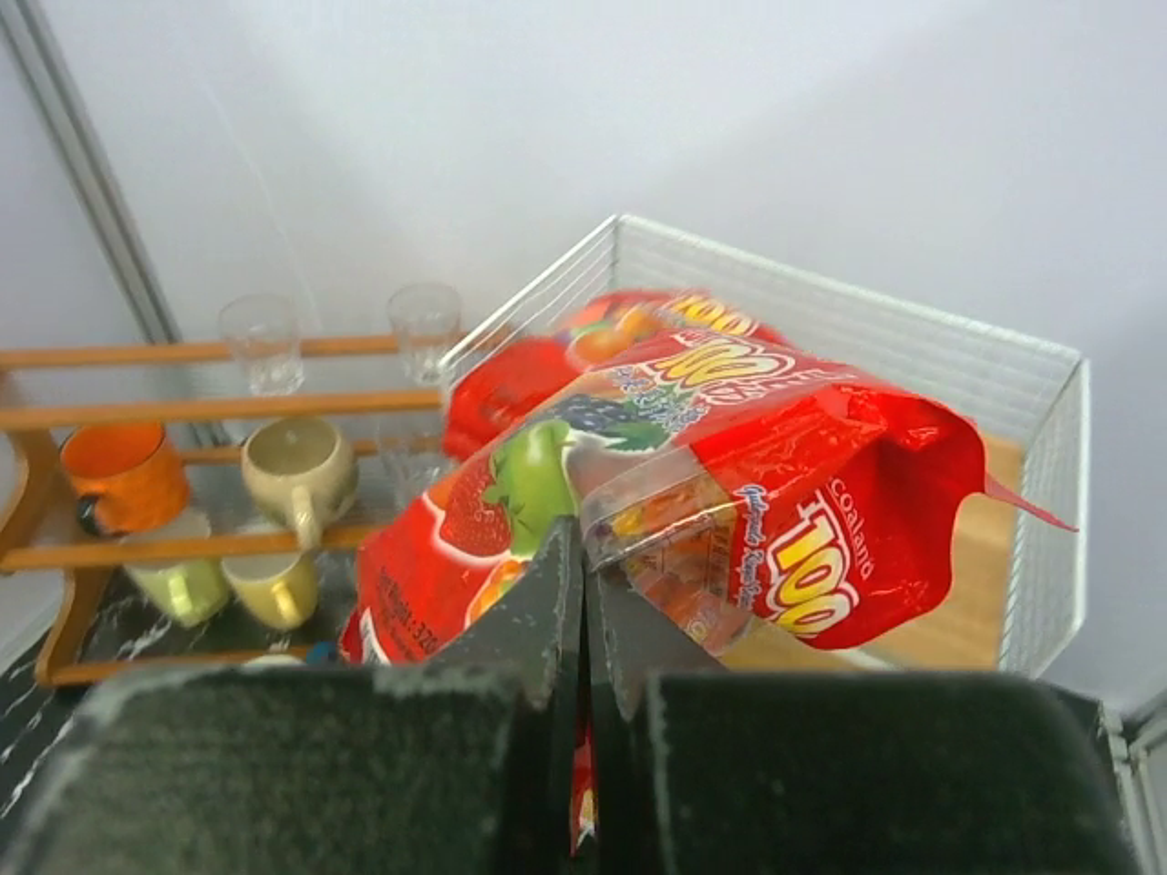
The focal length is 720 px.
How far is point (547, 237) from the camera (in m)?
0.622
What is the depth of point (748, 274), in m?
0.469
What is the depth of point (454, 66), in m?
0.546
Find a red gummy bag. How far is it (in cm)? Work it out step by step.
Pixel: (529, 369)
Opposite edges: (451, 407), (725, 306)
Apparent size = √((725 - 451)² + (407 - 306)²) = 292 px
Physical size ≈ 16.7 cm
Distance = focal length × physical size / apparent size = 720 × 16.7 / 292 = 41.2 cm
